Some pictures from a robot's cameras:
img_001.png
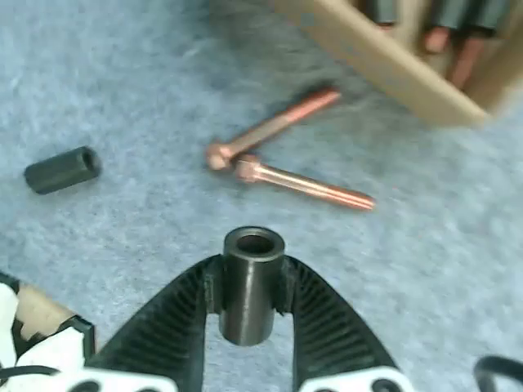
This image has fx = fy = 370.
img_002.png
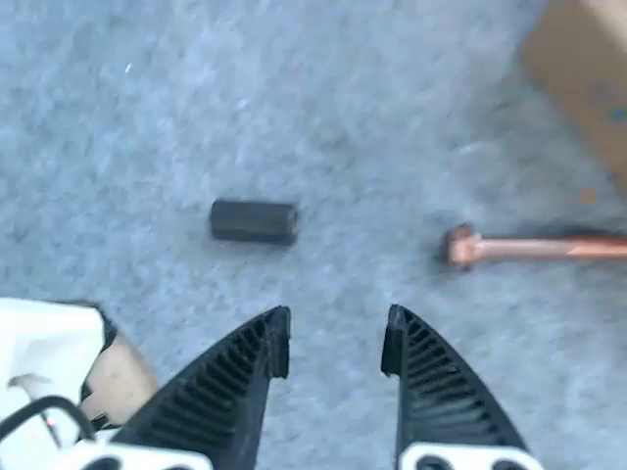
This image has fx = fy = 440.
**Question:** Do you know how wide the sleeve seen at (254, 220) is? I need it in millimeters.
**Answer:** That'd be about 17 mm.

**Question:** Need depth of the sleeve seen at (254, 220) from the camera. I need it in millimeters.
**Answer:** Roughly 175 mm.

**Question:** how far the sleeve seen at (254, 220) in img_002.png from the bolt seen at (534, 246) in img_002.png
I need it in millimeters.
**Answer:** I get 110 mm.

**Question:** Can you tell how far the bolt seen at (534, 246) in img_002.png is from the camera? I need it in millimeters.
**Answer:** 172 mm, roughly.

